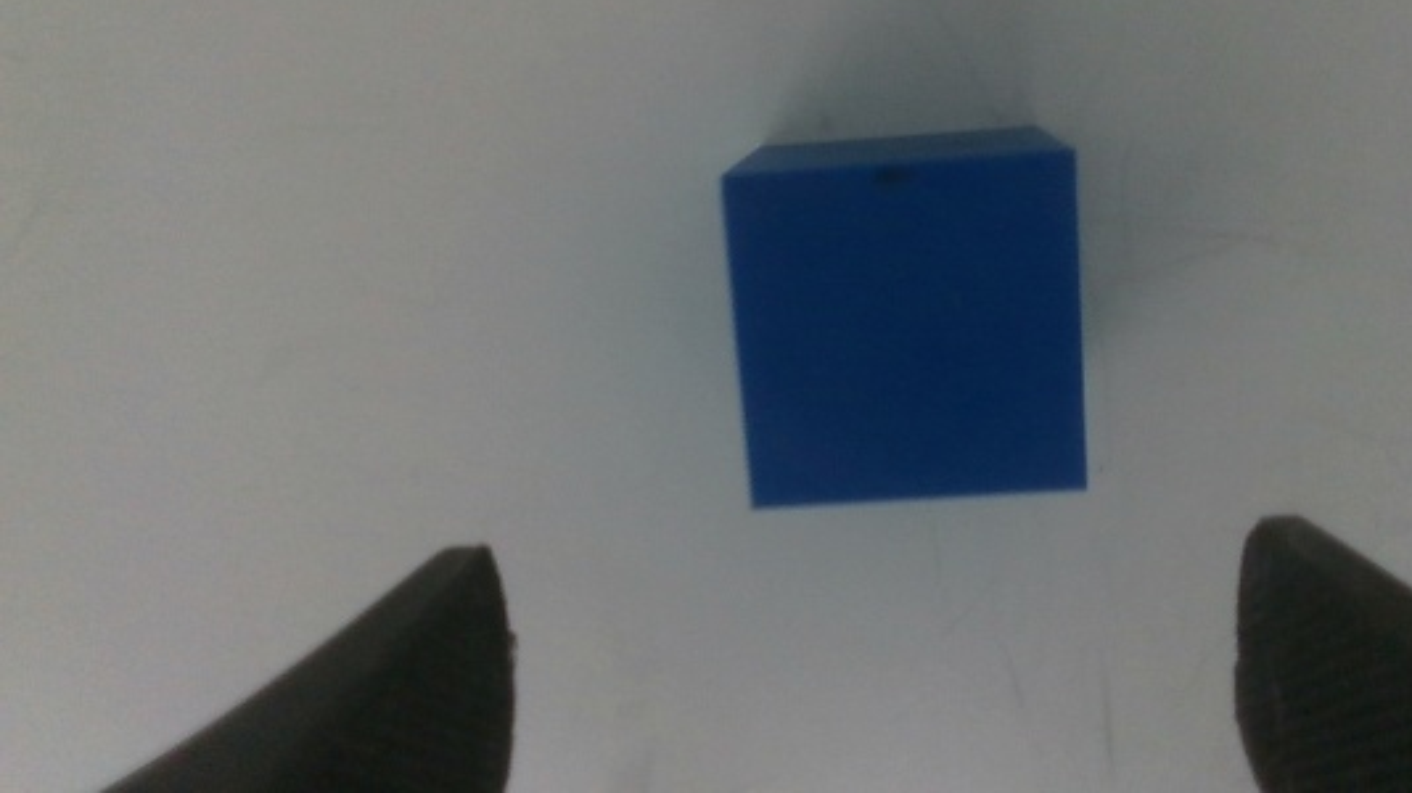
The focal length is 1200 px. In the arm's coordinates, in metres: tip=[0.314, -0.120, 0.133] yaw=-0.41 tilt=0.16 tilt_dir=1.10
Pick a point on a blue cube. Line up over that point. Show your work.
Blue cube: pixel (905, 318)
Where the gripper would land: (869, 458)
Offset right in the image ≈ 0.005 m
Offset up in the image ≈ 0.021 m
Image right, in the arm's axes = (cos(yaw), sin(yaw)) = (cos(-0.41), sin(-0.41)) = (0.917, -0.399)
Image up, in the arm's axes = (-sin(yaw), cos(yaw)) = (0.399, 0.917)
Move = offset right × image right + offset up × image up = 0.005 × (0.917, -0.399) + 0.021 × (0.399, 0.917) = (0.013, 0.017) m
Goal = tip + move = (0.314, -0.120) + (0.013, 0.017) = (0.327, -0.103) m
Length of the move = √(0.013² + 0.017²) = 0.021 m
Already lined up (within 0.02 m)? 0.021 ≥ 0.02, so no
